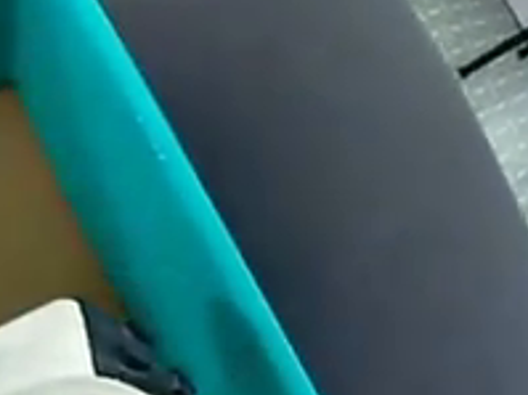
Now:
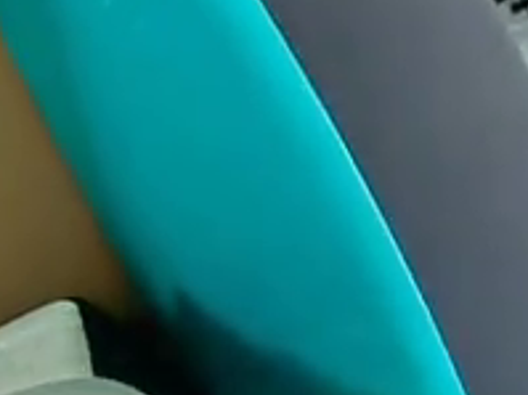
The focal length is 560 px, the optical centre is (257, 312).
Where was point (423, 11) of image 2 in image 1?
[401, 126]
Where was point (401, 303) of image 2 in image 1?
out of view
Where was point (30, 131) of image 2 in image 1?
[84, 259]
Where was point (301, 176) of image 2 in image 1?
[263, 356]
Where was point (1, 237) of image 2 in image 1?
hidden
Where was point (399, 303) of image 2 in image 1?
out of view
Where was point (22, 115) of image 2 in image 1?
[77, 246]
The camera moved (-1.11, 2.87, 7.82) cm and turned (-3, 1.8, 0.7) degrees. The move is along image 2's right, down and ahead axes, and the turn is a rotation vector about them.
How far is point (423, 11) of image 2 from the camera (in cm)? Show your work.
Same point in image 1: (401, 126)
Lens distortion: too large to triangulate
Estimated depth ≈ 29.7 cm
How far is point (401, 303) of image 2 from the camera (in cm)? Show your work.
Same point in image 1: out of view, so can't triangulate
Estimated depth ≈ 9.8 cm
